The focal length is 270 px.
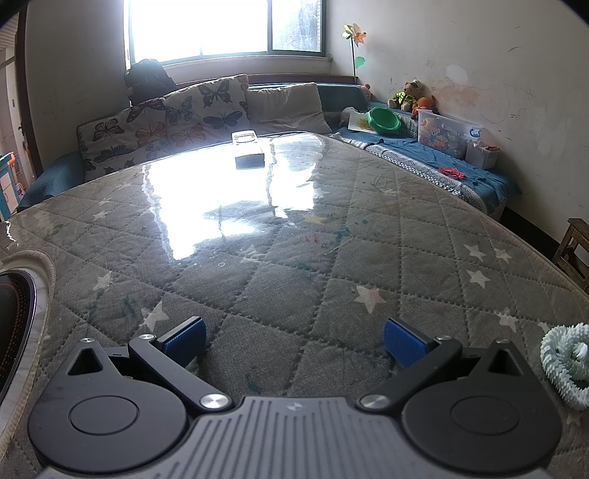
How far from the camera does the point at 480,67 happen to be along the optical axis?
4.085 ft

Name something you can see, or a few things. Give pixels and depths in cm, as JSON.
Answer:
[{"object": "butterfly cushions", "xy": [166, 125], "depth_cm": 143.6}, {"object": "small white box", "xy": [249, 149], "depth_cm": 42.0}]

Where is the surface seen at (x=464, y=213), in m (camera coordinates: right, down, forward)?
(0.206, -0.048, 0.283)

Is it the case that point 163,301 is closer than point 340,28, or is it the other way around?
point 163,301

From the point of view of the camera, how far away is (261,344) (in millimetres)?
151

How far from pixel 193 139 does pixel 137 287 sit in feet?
5.298

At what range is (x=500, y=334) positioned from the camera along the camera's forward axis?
145 mm

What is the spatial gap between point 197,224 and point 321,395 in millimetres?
198

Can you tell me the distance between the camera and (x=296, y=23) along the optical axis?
220.5cm

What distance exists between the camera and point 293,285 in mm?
190

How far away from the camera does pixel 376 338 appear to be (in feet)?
0.503

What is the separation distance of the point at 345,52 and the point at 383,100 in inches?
29.90

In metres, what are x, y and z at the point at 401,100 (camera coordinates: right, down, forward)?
(0.878, -1.253, 1.862)

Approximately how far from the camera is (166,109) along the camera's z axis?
4.608ft

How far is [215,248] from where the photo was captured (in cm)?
22.6

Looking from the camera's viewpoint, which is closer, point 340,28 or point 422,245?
point 422,245

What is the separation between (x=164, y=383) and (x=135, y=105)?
1929 millimetres

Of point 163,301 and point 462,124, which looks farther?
point 462,124
